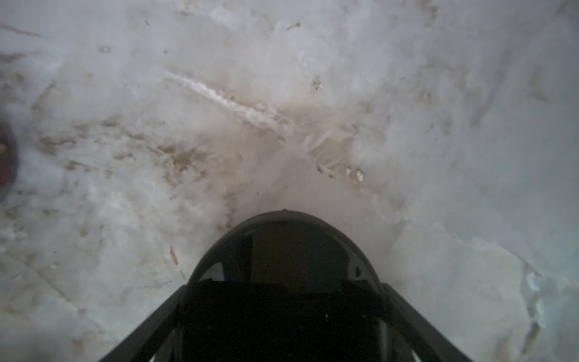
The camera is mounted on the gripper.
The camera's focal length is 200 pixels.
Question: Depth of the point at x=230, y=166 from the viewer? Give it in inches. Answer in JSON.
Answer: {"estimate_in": 3.9}

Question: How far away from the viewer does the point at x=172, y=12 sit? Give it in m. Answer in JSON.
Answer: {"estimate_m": 0.100}

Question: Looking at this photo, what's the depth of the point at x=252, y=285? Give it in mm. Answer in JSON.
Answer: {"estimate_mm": 78}

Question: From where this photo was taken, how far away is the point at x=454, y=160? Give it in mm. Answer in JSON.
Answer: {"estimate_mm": 96}

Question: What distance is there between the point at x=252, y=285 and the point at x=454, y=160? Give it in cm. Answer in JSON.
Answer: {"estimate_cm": 10.6}

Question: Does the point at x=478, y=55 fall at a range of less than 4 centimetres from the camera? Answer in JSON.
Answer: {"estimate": false}

